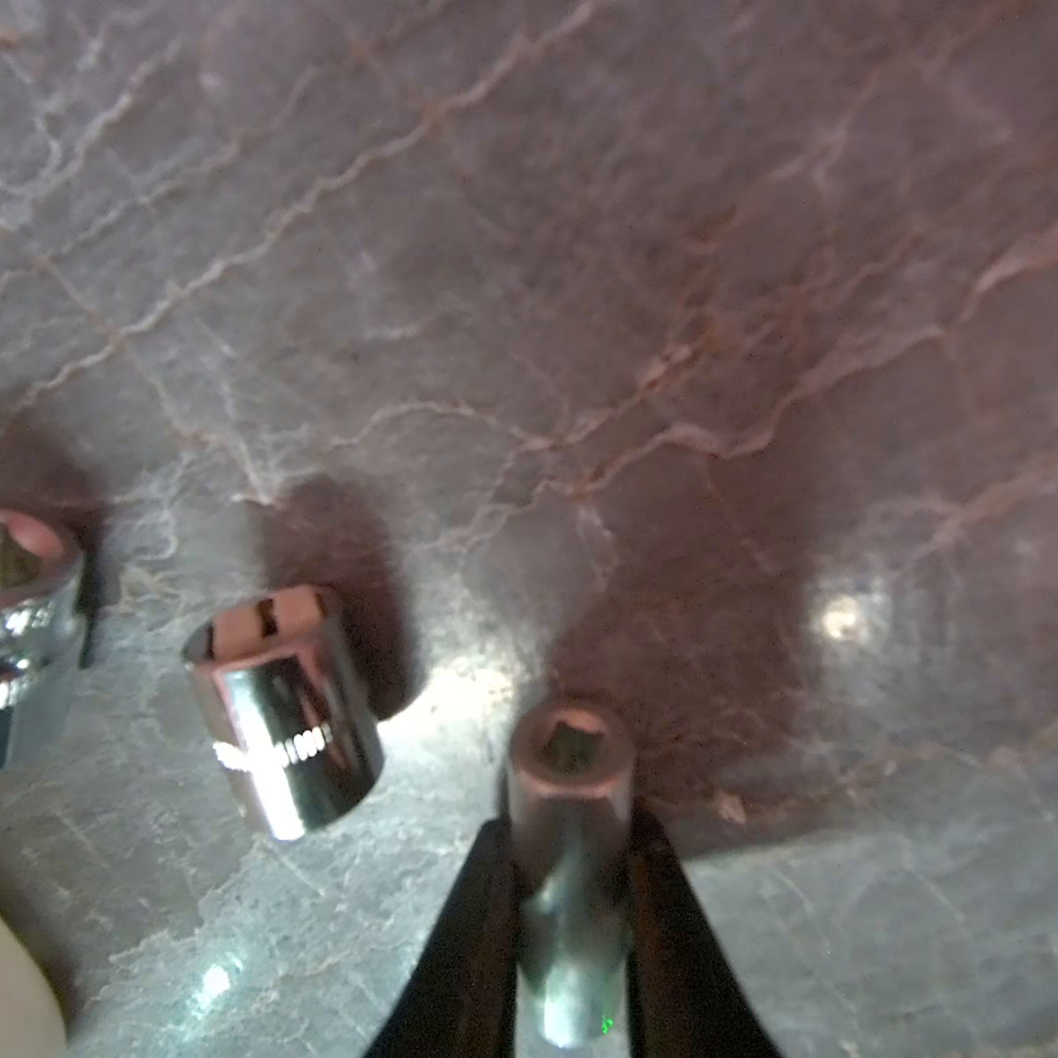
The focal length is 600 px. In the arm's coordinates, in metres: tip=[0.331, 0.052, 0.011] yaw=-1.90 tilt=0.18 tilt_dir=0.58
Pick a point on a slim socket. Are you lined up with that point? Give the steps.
Slim socket: at (572, 762)
Spot straight below the gripper: (569, 860)
Gap right in the image ≈ 0.001 m
Gap up in the image ≈ 0.025 m
Image right, in the arm's axes = (cos(yaw), sin(yaw)) = (cos(-1.90), sin(-1.90)) = (-0.323, -0.946)
Image up, in the arm's axes = (-sin(yaw), cos(yaw)) = (0.946, -0.323)
Move = gap right * image right + gap up * image up = 0.001 * (-0.323, -0.946) + 0.025 * (0.946, -0.323) = (0.023, -0.009) m
New position = tip + move = (0.331, 0.052) + (0.023, -0.009) = (0.354, 0.043) m
Length of the move = sqrt(0.023^2 + (-0.009)^2) = 0.025 m
Lined up (within 0.02 m)? 0.025 >= 0.02, so no
